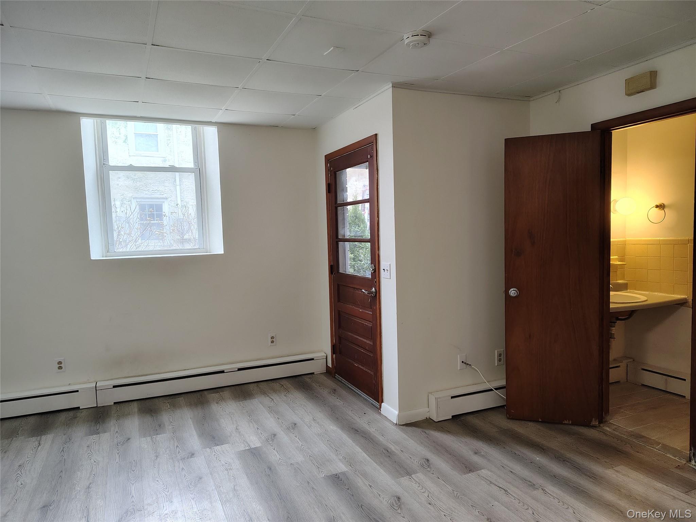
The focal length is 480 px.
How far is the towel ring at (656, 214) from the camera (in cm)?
398.5
